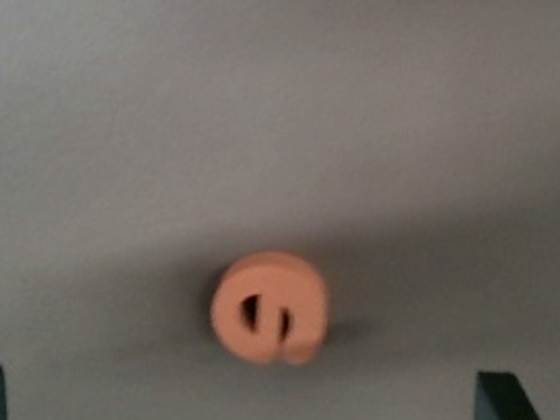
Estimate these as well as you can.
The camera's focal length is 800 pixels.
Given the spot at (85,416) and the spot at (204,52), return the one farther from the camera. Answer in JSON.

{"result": "spot at (85,416)"}

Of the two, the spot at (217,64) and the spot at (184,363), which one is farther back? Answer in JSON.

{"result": "spot at (184,363)"}

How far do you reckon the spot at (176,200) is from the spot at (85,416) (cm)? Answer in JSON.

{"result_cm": 6.5}

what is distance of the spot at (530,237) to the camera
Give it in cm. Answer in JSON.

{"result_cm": 18.0}

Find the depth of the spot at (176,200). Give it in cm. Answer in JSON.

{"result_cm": 18.5}

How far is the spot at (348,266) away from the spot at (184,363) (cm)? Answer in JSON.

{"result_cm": 4.8}

